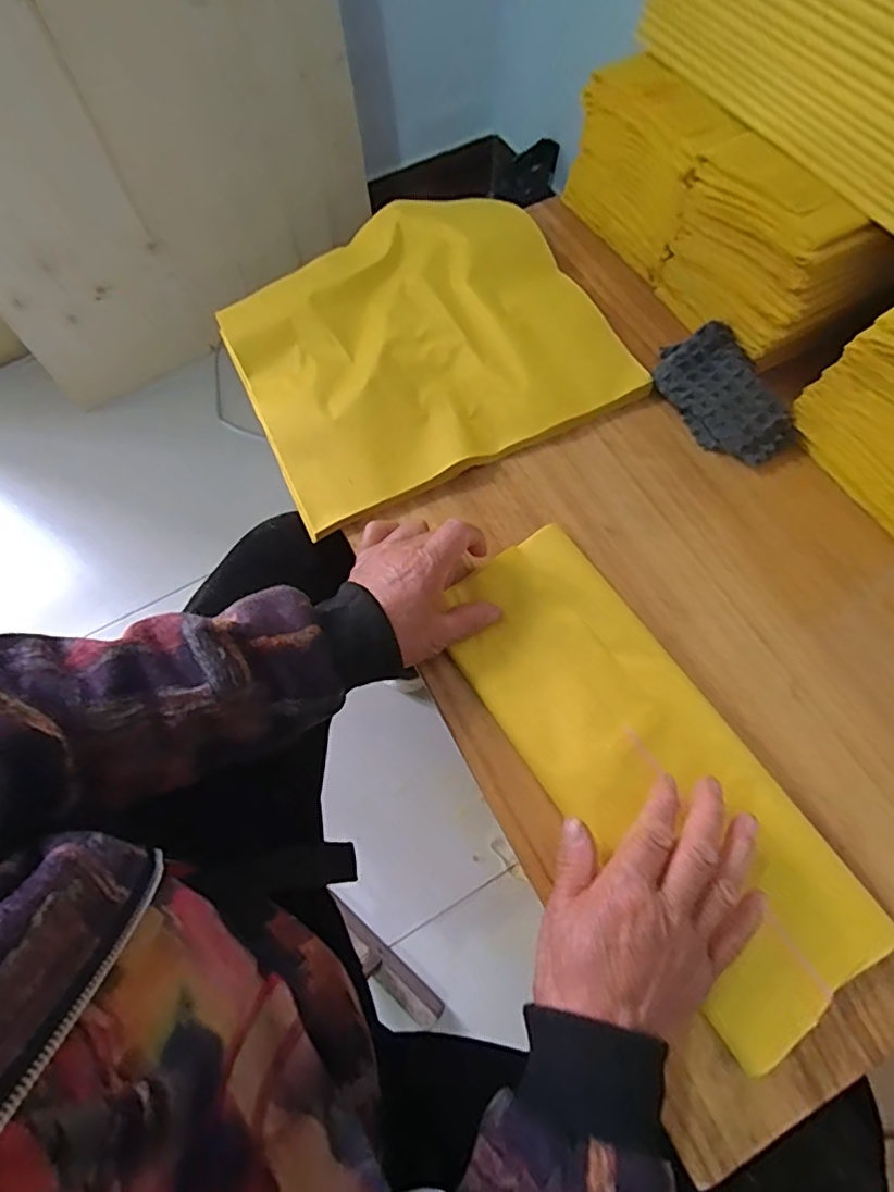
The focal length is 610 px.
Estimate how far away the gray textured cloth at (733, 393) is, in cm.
47.8
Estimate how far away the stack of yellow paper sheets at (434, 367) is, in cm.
51.5
